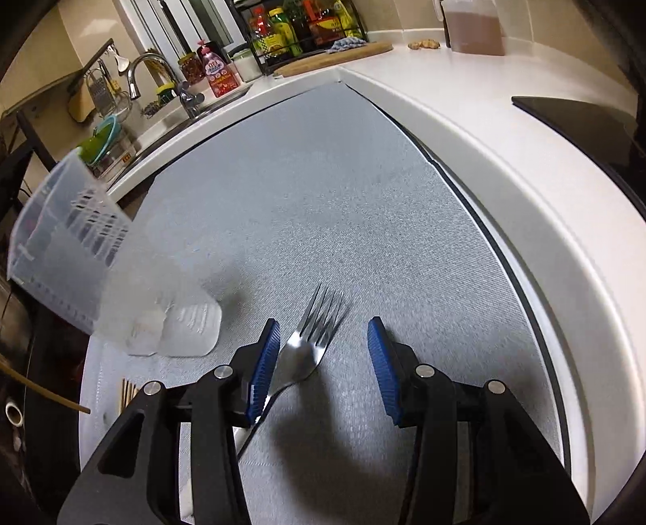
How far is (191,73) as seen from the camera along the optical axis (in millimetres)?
719

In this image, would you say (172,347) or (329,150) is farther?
(329,150)

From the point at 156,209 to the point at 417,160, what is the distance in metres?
0.411

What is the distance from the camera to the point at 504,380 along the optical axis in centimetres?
8.9

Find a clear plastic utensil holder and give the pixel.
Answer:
(72, 251)

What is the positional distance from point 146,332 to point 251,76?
1007 millimetres

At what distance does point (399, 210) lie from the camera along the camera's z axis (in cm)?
17.6

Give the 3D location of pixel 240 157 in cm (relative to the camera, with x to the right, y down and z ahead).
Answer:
(-12.6, -16.1, 34.1)

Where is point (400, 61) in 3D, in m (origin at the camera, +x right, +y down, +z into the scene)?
(0.143, -0.369, 0.328)

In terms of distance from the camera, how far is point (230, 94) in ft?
2.488

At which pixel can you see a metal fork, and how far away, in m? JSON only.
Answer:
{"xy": [311, 344], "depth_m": 0.140}

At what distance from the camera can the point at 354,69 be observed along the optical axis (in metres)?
0.351

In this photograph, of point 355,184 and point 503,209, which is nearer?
point 503,209

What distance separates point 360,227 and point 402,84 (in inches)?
7.87

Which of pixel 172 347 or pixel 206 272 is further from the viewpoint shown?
pixel 206 272

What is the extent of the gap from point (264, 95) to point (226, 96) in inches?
19.61

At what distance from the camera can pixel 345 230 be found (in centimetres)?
18.2

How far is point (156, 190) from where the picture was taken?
1.420 feet

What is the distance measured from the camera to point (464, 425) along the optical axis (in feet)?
0.278
